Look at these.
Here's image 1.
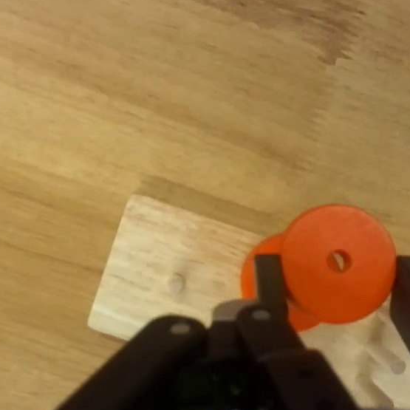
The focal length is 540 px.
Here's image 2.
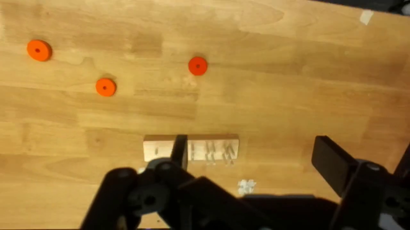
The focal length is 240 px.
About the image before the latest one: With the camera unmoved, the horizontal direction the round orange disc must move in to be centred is left.
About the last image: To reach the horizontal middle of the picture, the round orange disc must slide right.
